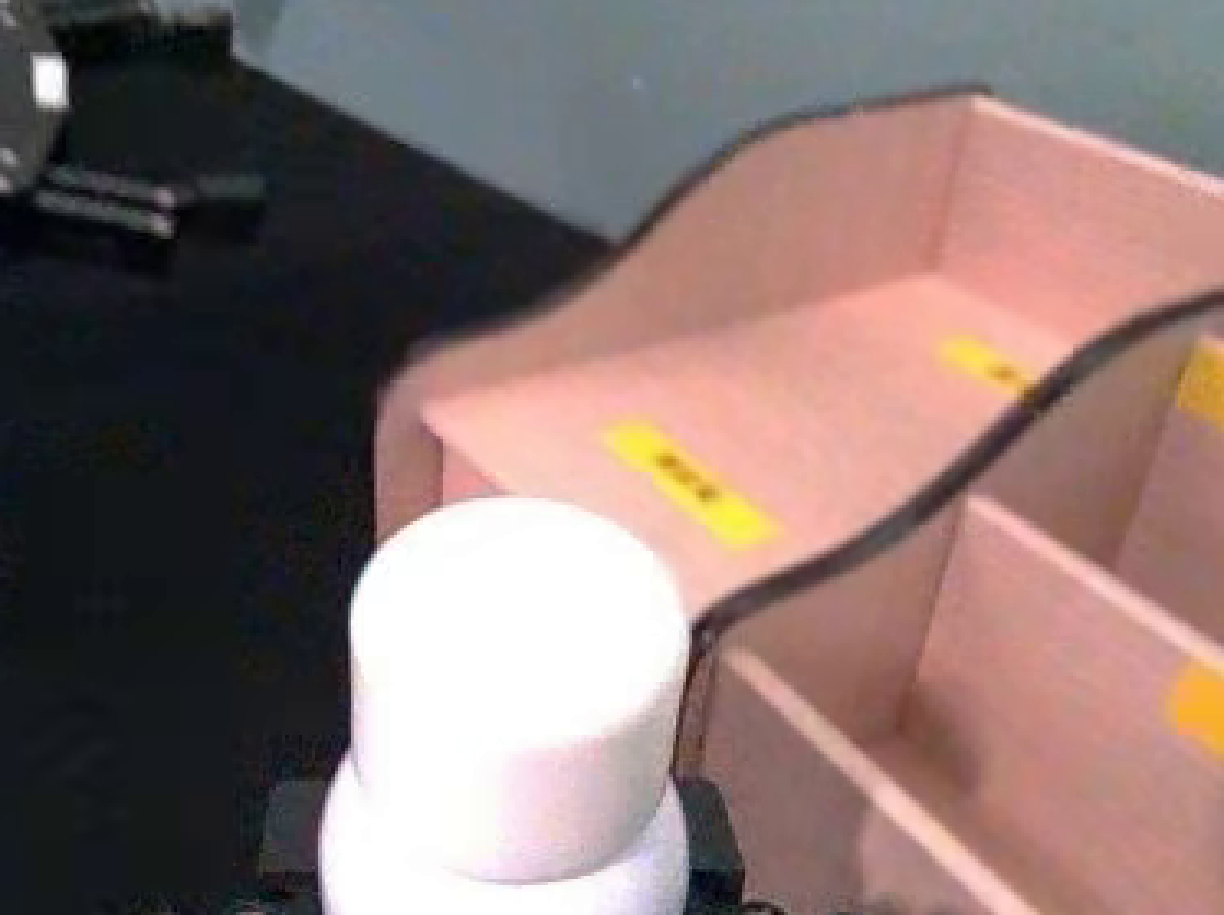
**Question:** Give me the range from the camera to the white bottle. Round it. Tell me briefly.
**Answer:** Roughly 12 centimetres.

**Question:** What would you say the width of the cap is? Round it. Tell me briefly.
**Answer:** 3 centimetres wide.

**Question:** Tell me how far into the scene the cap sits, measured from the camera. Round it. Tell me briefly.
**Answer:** 12 centimetres from the camera.

